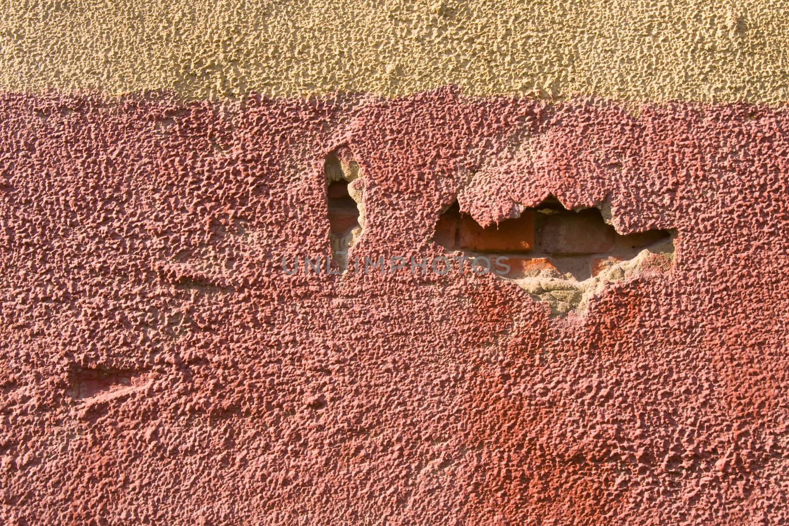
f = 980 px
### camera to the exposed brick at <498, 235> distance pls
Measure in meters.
1.502 m

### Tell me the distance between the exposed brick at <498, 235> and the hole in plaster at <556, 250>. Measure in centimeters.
9.4 cm

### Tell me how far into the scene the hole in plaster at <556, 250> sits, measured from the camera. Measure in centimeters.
151.0 cm

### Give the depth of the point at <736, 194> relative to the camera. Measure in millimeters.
1453 mm

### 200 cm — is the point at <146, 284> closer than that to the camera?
yes

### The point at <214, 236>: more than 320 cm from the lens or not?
no

